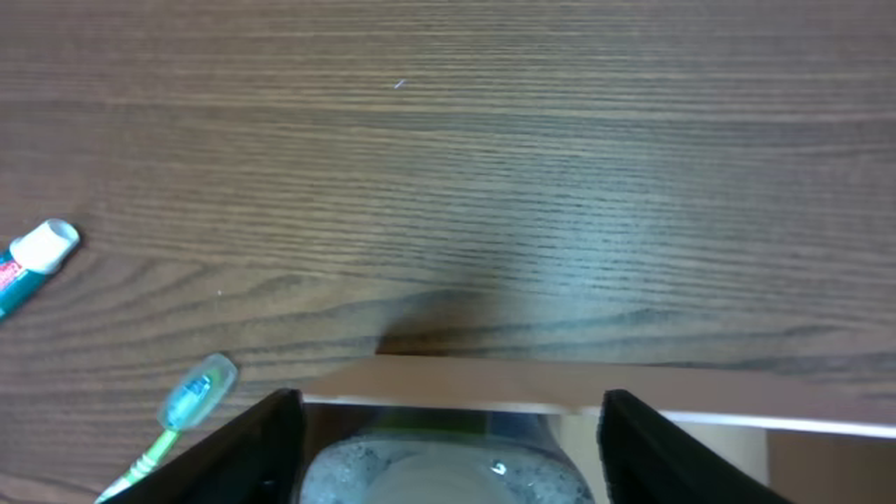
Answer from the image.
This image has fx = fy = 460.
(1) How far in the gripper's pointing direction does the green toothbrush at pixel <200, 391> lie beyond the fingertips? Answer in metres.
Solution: 0.098 metres in the pointing direction.
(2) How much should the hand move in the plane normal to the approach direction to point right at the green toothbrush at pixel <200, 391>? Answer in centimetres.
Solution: Move the gripper 11.9 centimetres left and 8.2 centimetres down.
